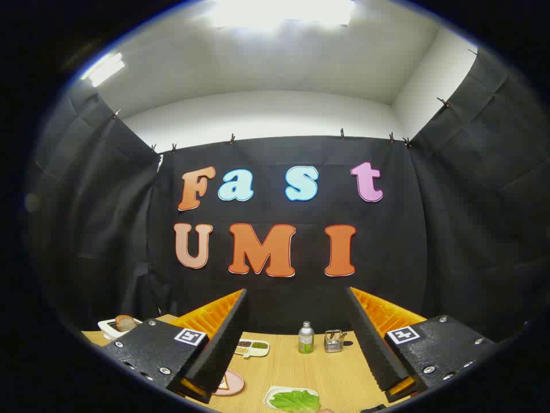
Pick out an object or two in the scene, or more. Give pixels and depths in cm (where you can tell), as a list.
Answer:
- small metal holder [333, 341]: 50.8 cm
- pink plate [232, 382]
- silver cap [307, 324]: 54.7 cm
- leafy greens [295, 400]
- white tray [272, 392]
- wooden table [329, 367]

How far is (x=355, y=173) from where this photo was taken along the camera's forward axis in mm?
1028

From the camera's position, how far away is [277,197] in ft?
3.393

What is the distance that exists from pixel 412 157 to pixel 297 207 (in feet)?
3.081

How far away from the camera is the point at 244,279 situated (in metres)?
0.921

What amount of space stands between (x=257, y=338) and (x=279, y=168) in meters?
1.059

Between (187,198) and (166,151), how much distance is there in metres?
0.718

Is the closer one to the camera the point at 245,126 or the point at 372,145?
the point at 372,145

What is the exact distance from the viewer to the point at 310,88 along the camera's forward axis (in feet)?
6.463

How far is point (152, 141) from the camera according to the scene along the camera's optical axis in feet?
6.112

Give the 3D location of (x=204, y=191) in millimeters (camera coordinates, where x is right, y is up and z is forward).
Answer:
(-454, 110, 1153)

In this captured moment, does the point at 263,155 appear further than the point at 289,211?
Yes

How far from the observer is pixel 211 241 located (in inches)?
40.46

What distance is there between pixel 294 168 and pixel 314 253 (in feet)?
1.855

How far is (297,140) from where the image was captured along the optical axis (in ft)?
3.838

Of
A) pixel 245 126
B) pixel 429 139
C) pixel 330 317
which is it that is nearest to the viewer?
pixel 330 317

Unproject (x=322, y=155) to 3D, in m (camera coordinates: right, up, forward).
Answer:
(0.287, 0.363, 1.097)

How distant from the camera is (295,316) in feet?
2.642
